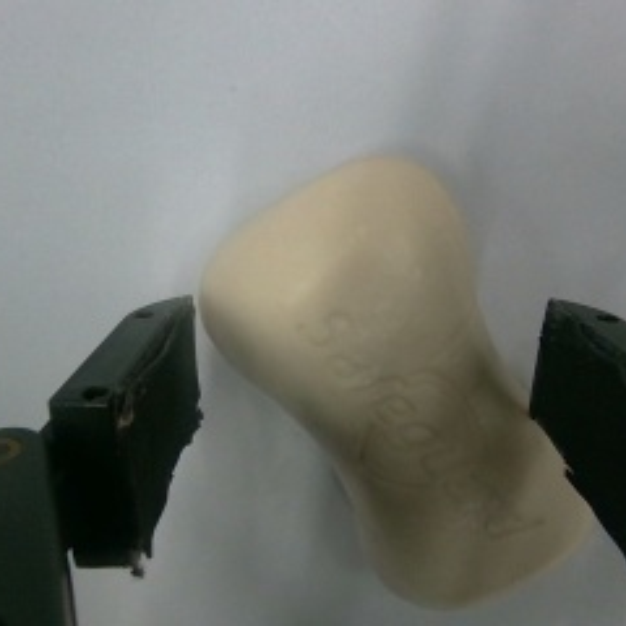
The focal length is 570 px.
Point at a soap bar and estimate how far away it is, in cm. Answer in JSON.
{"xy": [397, 379], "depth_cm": 10.0}
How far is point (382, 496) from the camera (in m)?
0.109
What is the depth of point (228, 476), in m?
0.140
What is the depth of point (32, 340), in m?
0.130
